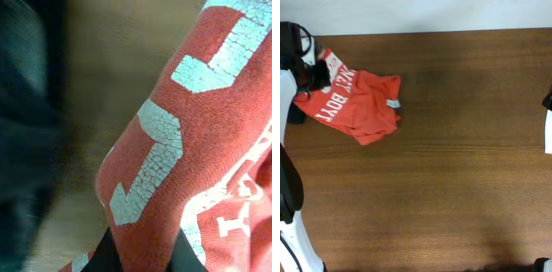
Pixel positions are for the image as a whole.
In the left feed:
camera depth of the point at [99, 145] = 21 centimeters.
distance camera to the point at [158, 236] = 7 centimeters.
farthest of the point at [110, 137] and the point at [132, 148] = The point at [110, 137].
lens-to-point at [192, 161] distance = 7 centimeters.
